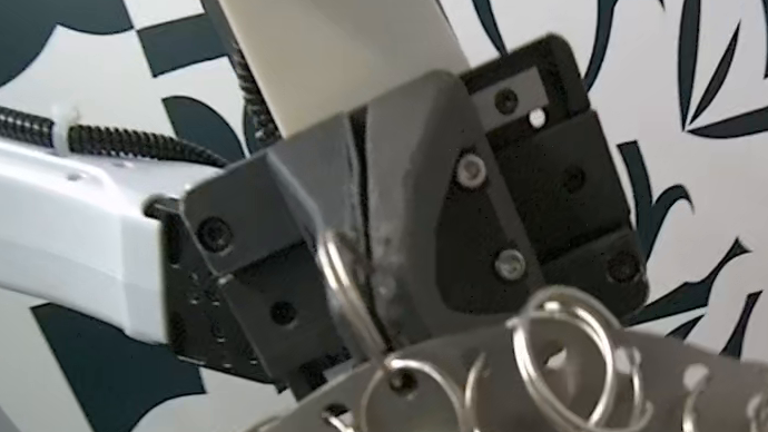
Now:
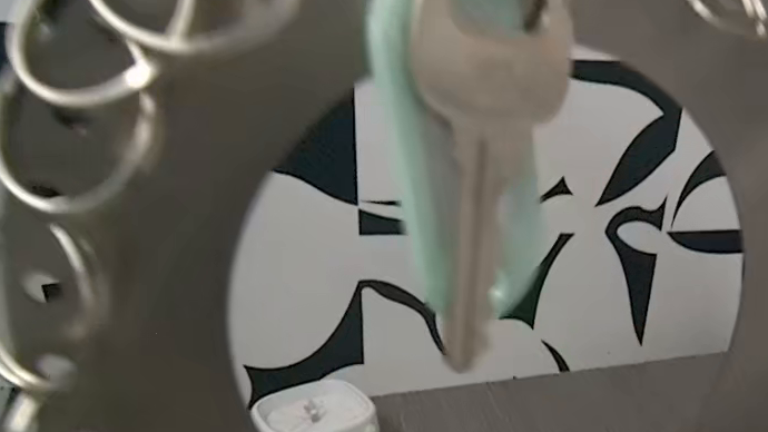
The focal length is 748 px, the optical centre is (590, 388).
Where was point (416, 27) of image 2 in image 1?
moved
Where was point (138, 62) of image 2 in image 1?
moved
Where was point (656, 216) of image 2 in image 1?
out of view
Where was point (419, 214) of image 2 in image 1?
moved
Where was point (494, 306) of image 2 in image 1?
moved
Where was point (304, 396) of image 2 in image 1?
out of view
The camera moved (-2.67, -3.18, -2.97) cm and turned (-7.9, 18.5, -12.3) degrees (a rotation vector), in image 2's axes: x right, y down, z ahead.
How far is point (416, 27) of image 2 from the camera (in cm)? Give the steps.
Same point in image 1: it moved, so can't triangulate
Depth ≈ 8.6 cm
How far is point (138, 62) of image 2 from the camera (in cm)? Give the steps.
Same point in image 1: it moved, so can't triangulate
Depth ≈ 7.7 cm
